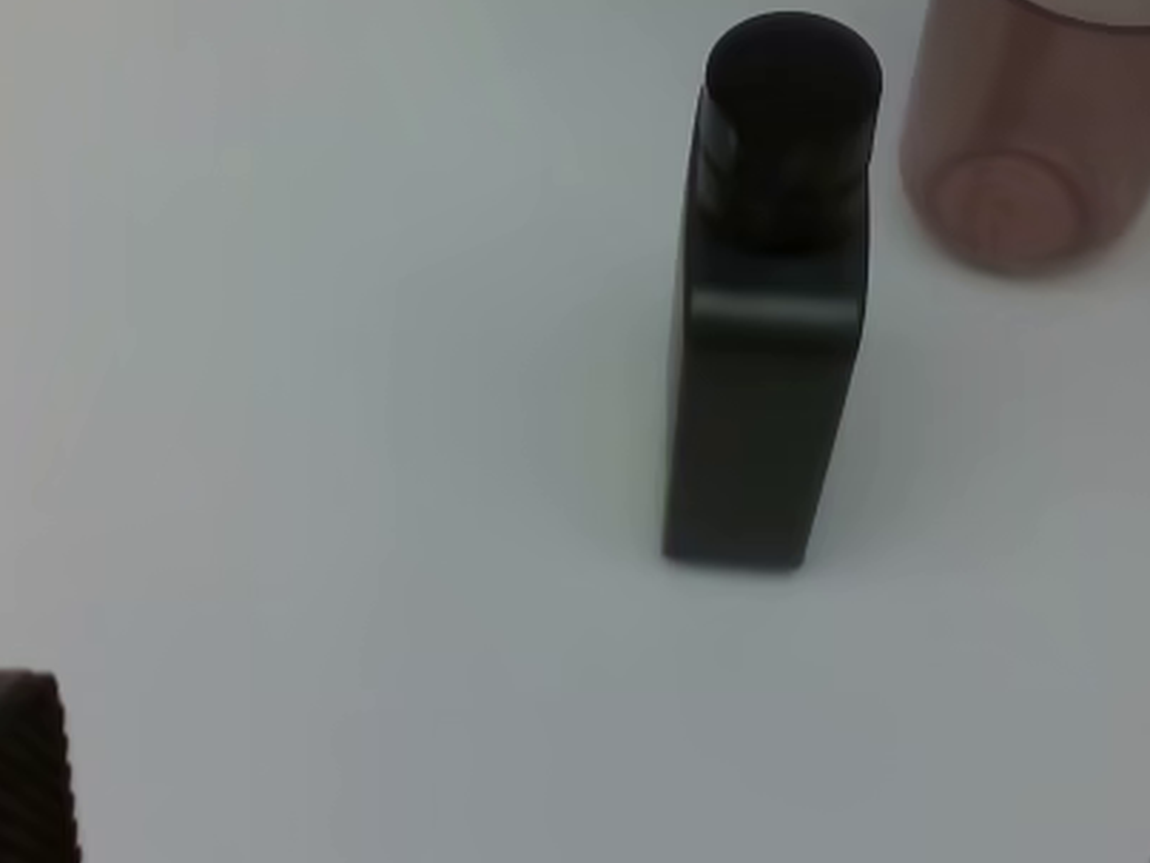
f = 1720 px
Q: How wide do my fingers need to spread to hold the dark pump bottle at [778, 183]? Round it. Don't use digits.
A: Three centimetres
